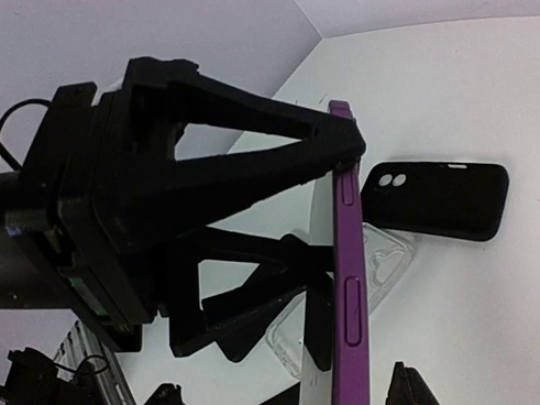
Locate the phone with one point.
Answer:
(349,307)

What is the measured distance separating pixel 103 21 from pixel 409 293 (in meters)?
0.59

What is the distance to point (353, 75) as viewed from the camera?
580mm

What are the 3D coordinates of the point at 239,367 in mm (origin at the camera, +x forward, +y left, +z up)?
(363, 32, -169)

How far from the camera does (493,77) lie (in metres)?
0.38

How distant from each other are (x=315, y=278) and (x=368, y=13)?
626 mm

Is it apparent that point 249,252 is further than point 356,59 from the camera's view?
No

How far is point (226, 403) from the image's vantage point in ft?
1.12

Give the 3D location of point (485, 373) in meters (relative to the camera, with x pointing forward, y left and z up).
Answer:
(0.216, -0.150, -0.119)

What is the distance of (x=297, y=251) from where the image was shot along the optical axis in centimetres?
17.9

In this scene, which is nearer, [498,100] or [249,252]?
[249,252]

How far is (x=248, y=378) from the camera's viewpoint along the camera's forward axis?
1.138 ft

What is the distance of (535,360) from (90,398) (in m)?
0.52

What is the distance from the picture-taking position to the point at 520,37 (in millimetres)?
380

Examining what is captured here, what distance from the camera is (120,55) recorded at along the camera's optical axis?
56.2cm

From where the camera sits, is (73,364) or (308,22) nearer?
(73,364)

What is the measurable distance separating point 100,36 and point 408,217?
53.3 cm

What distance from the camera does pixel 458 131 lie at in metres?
0.37
